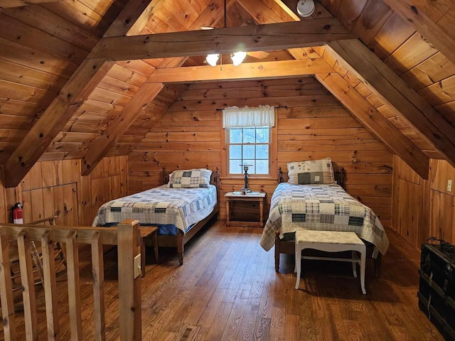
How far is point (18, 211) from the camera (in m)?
2.953
